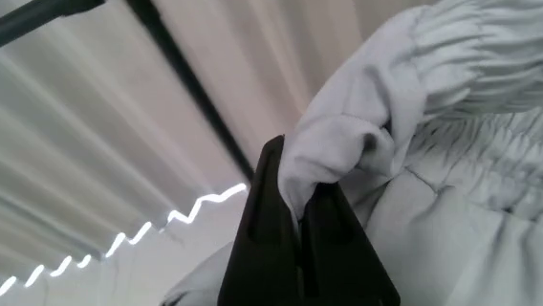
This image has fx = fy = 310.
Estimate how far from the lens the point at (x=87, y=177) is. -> 1278 millimeters
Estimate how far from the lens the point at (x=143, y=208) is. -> 1475 millimeters
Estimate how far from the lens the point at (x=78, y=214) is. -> 1409 millimeters
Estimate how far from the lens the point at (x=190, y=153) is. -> 1328 millimeters
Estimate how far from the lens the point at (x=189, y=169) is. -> 1398 millimeters
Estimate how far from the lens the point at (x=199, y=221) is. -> 1539 millimeters
